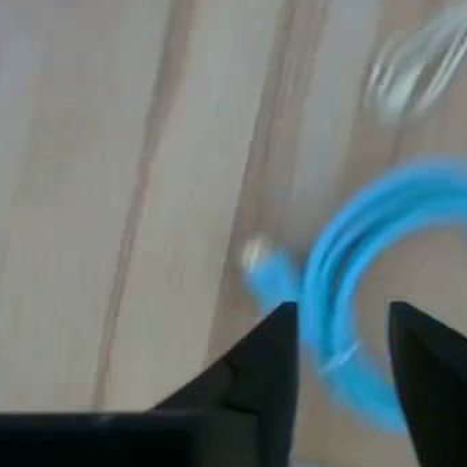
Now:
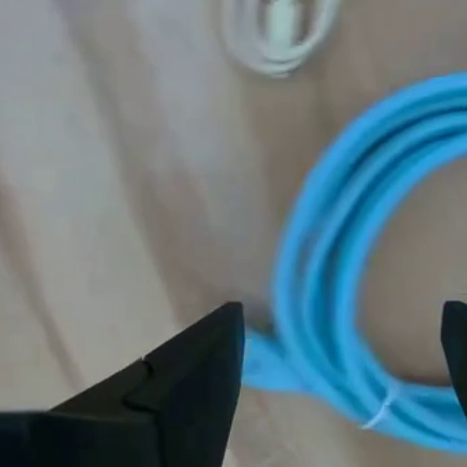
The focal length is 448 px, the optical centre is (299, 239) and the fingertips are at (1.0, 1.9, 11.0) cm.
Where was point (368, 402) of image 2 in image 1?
[335, 349]
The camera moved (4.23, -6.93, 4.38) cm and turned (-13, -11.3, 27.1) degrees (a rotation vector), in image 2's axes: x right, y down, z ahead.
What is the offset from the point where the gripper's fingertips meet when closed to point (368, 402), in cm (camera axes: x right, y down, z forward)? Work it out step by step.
Same point in image 1: (335, 349)
Lens distortion: small
Without the rotation = (335, 349) rotated by (13, 11.3, -27.1) degrees = (446, 201)
Disparity in y = 201 - 402 = -201 px
Pixels from centre = 201 - 239 = -38 px
Depth = (focal length · move down - pixels from centre · move ahead) / disparity = (448 · (-6.93) - (-38) · 4.38) / (-201) = (-3104.64 - (-166.44)) / (-201) = -2938.2 / (-201) = 14.6 cm
Right of the camera = (x - centre x) · depth / focal length = (368 - 299) · 14.6 / 448 = 2.2 cm
Down from the camera = (y - centre y) · depth / focal length = (402 - 239) · 14.6 / 448 = 5.3 cm
From the fingertips = (right, down, depth) - fingertips = (2.2, 5.3, 14.6) - (1.0, 1.9, 11.0) = (1.2, 3.4, 3.6) cm
Between the fingers? no
